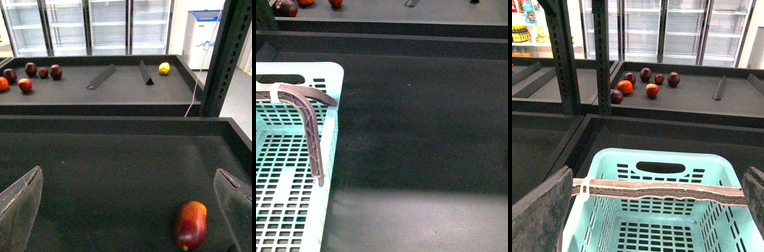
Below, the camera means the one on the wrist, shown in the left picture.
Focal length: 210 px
Measured from the fingertips in the gripper frame, the apple @ column 191, row 225 lies 16 cm right, 33 cm down and 21 cm forward.
